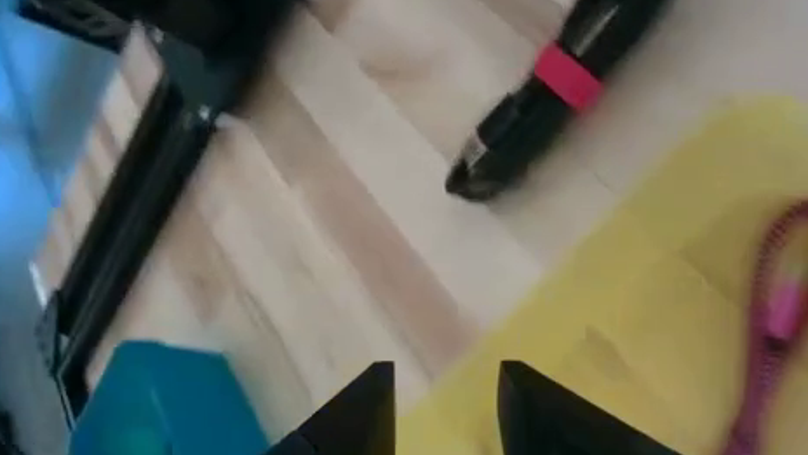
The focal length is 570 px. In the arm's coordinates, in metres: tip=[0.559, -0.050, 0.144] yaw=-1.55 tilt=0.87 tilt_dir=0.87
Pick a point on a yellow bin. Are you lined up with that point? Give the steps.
Yellow bin: at (657, 269)
Spot straight below the gripper: (677, 389)
Error right in the image ≈ -0.003 m
Error up in the image ≈ 0.048 m
Image right, in the arm's axes = (cos(yaw), sin(yaw)) = (cos(-1.55), sin(-1.55)) = (0.021, -1.000)
Image up, in the arm's axes = (-sin(yaw), cos(yaw)) = (1.000, 0.021)
Move = error right * image right + error up * image up = -0.003 * (0.021, -1.000) + 0.048 * (1.000, 0.021) = (0.048, 0.004) m
Goal = tip + move = (0.559, -0.050) + (0.048, 0.004) = (0.607, -0.046) m
Distance to move = sqrt(0.048^2 + 0.004^2) = 0.048 m
Lined up (within 0.02 m)? 0.048 >= 0.02, so no
